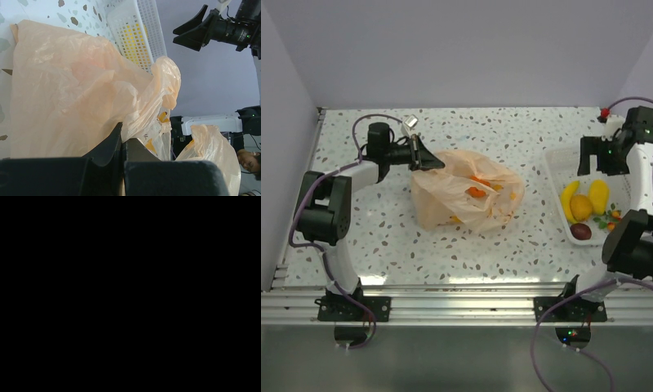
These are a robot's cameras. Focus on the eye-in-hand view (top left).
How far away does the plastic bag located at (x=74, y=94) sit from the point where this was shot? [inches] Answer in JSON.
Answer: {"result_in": 7.8}
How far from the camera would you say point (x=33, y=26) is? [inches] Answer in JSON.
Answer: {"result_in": 8.6}
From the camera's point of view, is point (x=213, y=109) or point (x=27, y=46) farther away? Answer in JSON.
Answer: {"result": "point (x=213, y=109)"}
